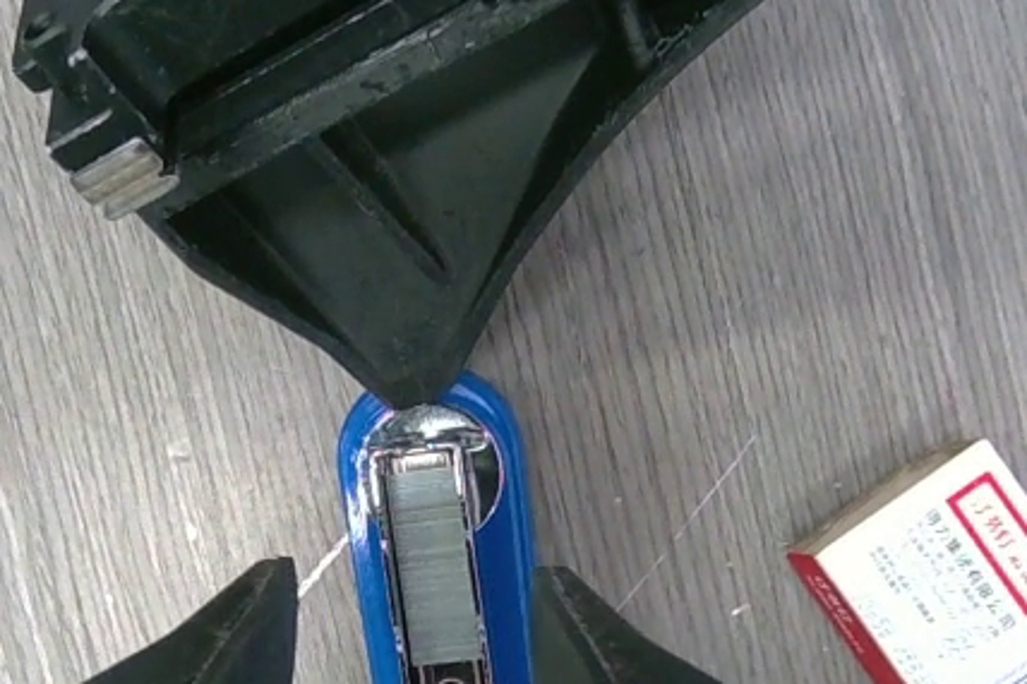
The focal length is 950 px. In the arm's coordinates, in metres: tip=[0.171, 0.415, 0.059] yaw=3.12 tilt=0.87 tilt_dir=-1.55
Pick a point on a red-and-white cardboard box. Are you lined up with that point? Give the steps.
Red-and-white cardboard box: at (946, 579)
Where the gripper would land, going straight down: (415, 574)
Offset right in the image ≈ 0.096 m
Offset up in the image ≈ -0.002 m
Image right, in the arm's axes = (cos(yaw), sin(yaw)) = (cos(3.12), sin(3.12)) = (-1.000, 0.022)
Image up, in the arm's axes = (-sin(yaw), cos(yaw)) = (-0.022, -1.000)
Move = offset right × image right + offset up × image up = 0.096 × (-1.000, 0.022) + (-0.002) × (-0.022, -1.000) = (-0.096, 0.004) m
Goal = tip + move = (0.171, 0.415) + (-0.096, 0.004) = (0.075, 0.419) m
Length of the move = √((-0.096)² + 0.004²) = 0.096 m
Lined up (within 0.02 m)? 0.096 ≥ 0.02, so no
